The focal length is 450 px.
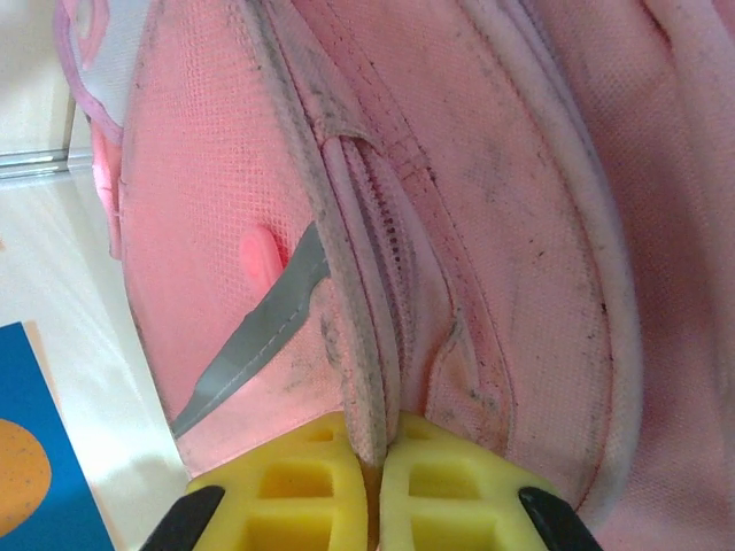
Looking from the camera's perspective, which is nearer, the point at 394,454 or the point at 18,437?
the point at 394,454

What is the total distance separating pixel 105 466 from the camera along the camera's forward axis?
67.7cm

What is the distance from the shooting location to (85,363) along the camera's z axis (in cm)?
69.9

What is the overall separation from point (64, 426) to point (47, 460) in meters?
0.05

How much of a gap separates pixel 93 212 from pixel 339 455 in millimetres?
753

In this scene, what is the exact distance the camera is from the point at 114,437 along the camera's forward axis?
0.69m

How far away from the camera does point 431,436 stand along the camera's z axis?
0.08 meters

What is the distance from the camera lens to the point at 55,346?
683mm

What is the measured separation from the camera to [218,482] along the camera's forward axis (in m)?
0.07

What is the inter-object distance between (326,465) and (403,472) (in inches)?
0.48

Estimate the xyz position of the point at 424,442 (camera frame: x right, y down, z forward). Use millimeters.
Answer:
(10, 29, 77)

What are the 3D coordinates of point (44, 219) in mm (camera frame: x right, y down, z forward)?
(-516, -90, 718)

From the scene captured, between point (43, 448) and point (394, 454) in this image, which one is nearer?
point (394, 454)

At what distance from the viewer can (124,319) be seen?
2.446 feet

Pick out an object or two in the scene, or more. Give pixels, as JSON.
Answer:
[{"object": "grey strip", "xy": [258, 321]}]

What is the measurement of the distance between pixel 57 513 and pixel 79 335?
25.3 centimetres

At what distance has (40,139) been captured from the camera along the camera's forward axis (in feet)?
2.20

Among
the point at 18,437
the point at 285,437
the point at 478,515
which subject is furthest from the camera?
the point at 18,437
